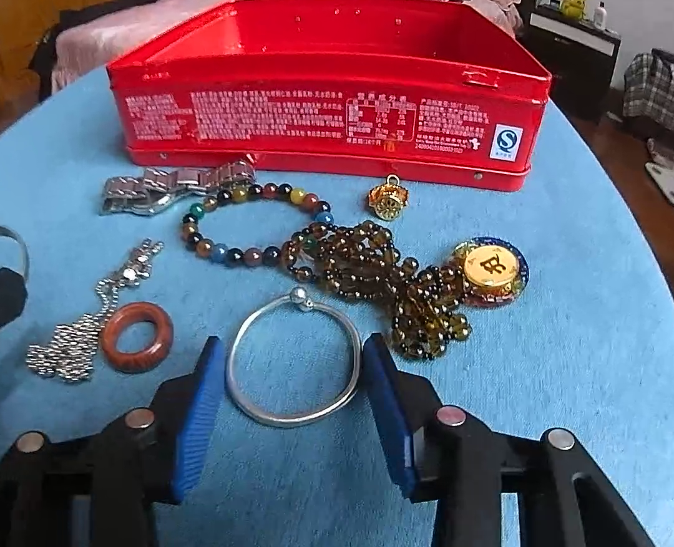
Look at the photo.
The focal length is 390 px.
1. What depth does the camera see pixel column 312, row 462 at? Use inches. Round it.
4 in
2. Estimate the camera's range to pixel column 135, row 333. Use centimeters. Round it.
13 cm
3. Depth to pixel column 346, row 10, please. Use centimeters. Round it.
31 cm
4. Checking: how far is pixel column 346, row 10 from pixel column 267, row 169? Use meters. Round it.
0.23 m
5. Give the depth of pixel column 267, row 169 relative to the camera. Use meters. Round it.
0.20 m
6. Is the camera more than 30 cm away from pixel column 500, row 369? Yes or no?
No
